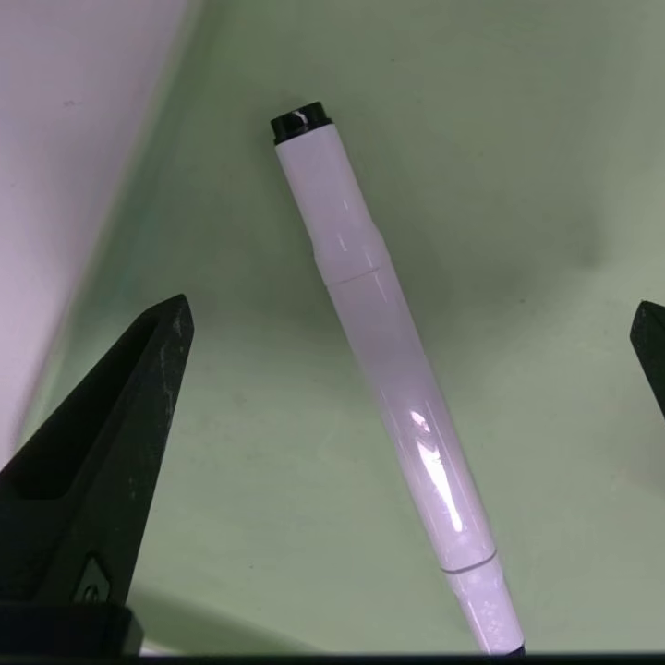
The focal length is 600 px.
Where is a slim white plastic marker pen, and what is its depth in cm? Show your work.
Location: (346, 238)
Endpoints: (375, 394), (431, 372)
Span in pixels = sqrt((431 - 375)**2 + (394 - 372)**2) = 60 px
Physical span ~ 1.4 cm
Depth = focal length * physical span / span in pixels = 600 * 1.4 / 60 = 14.0 cm
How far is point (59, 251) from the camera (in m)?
0.14
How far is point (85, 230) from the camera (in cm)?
13.8
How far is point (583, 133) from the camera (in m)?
0.13
